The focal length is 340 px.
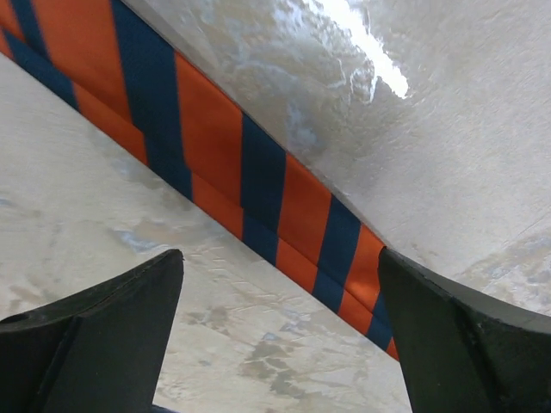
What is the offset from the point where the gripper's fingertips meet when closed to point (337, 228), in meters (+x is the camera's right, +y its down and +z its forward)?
(0.030, -0.009, 0.028)

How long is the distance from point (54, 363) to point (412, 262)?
4.23 inches

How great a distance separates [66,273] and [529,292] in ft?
0.943

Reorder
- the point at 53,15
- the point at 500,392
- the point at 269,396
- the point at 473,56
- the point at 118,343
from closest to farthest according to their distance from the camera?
the point at 500,392 < the point at 118,343 < the point at 53,15 < the point at 473,56 < the point at 269,396

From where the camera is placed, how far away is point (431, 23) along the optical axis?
0.128 metres

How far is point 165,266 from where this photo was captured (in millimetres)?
126

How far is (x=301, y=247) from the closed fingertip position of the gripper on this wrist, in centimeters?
3.6

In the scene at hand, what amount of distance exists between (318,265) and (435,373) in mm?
102

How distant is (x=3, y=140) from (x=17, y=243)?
0.190 feet

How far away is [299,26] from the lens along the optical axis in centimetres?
12.5

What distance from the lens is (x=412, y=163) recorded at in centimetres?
16.2

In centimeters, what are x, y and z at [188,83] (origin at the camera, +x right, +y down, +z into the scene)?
(-3.6, -5.0, 13.2)

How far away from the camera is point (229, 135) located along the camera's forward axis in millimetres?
146

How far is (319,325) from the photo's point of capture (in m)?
0.227

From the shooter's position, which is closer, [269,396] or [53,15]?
[53,15]

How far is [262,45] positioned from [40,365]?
119 millimetres

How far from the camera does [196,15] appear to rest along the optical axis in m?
0.121

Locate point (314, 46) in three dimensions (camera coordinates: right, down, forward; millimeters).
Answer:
(12, -63, 129)

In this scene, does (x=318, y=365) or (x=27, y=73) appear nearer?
(x=27, y=73)

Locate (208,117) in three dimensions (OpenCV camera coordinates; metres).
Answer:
(-0.030, -0.039, 0.140)

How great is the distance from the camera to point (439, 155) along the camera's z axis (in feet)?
0.526

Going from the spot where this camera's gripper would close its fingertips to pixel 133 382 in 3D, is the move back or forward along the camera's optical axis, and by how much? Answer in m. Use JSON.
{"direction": "back", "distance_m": 0.050}

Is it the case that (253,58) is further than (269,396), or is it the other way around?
(269,396)

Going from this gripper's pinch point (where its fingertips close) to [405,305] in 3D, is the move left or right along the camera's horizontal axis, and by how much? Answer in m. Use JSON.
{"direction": "right", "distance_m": 0.044}

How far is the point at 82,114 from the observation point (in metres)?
0.137

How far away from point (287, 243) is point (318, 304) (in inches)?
2.25

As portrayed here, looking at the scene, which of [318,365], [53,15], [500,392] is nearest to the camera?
[500,392]
